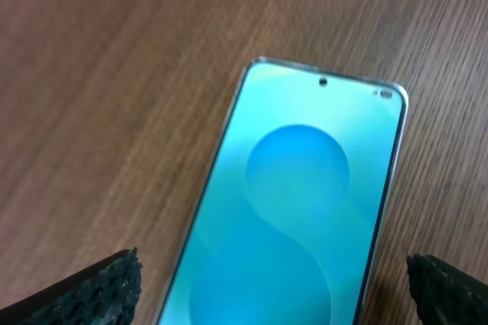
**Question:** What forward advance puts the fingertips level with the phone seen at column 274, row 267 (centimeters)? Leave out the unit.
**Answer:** 0.8

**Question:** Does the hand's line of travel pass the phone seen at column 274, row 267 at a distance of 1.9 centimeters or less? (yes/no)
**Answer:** Yes

